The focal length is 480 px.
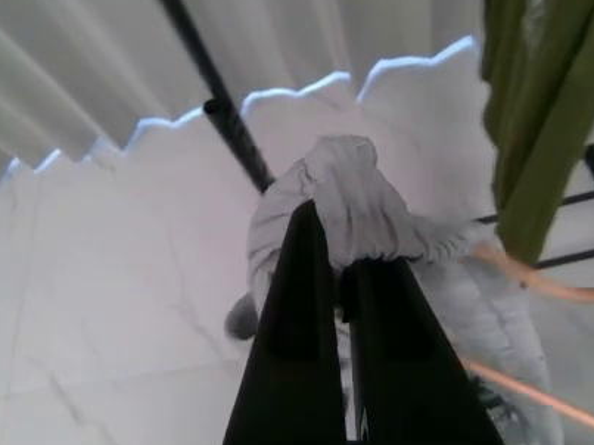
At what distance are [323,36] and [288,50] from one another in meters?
0.11

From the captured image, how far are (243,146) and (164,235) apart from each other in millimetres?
834

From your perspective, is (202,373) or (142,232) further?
(142,232)

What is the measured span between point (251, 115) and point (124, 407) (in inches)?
36.26

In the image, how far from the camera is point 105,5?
116.0 cm

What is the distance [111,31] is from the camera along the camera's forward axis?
4.038 ft

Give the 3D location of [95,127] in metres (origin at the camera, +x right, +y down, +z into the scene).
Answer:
(-0.632, -0.297, 1.480)

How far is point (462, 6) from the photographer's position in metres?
1.31

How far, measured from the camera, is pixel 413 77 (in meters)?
1.45

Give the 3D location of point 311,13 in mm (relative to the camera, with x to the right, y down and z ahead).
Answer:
(39, -557, 1272)

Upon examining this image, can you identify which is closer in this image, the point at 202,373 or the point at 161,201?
the point at 202,373

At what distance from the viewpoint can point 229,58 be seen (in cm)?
136.6

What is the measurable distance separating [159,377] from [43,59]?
895 millimetres

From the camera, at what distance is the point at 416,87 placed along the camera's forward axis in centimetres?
142.9

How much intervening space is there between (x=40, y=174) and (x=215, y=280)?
31.45 inches

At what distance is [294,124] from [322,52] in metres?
0.23

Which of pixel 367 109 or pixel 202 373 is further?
pixel 367 109

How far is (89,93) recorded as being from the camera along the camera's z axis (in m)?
1.40

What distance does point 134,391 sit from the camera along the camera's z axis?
47.93 inches

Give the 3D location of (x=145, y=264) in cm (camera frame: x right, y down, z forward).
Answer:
(-44.1, 12.3, 137.9)

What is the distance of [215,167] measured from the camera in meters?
1.47
